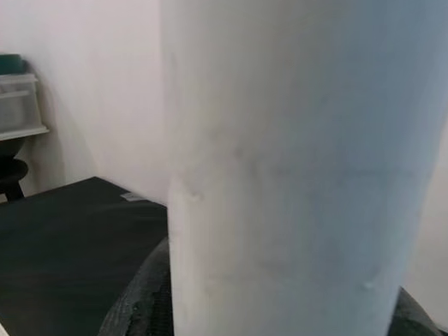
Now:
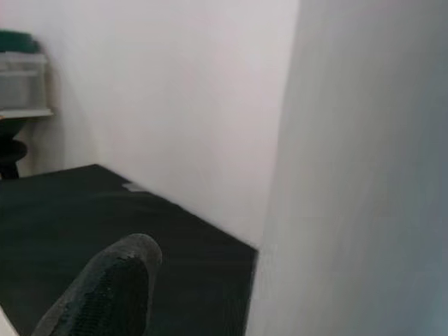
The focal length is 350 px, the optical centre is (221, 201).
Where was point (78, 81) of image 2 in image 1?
[69, 96]
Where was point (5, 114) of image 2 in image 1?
[3, 136]
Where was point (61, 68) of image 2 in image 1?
[52, 85]
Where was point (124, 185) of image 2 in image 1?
[122, 196]
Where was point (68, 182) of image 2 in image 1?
[68, 197]
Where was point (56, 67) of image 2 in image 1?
[47, 84]
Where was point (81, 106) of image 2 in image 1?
[75, 121]
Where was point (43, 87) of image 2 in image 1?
[36, 105]
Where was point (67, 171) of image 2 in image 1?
[67, 187]
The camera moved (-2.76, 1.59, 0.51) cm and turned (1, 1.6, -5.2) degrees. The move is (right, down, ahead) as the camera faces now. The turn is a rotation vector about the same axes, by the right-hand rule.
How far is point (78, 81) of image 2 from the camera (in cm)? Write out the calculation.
Same point in image 1: (69, 96)
Lens distortion: small
With the camera's turn undone = (69, 96) rotated by (-1, -1.6, 5.2) degrees = (68, 88)
Parallax in x = 68 - 78 = -10 px
Pixels from centre = 68 - 221 = -153 px
Depth = (focal length · move right - pixels from centre · move ahead) / parallax = (350 · (-2.76) - (-153) · 0.51) / (-10) = (-966 - (-78.03)) / (-10) = -887.97 / (-10) = 88.8 cm
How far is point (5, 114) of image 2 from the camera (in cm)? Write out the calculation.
Same point in image 1: (3, 136)
Lens distortion: small
With the camera's turn undone = (3, 136) rotated by (-1, -1.6, 5.2) degrees = (-3, 121)
Parallax in x = -3 - 5 = -8 px, too small to triangulate
Estimated depth ≈ 94.7 cm
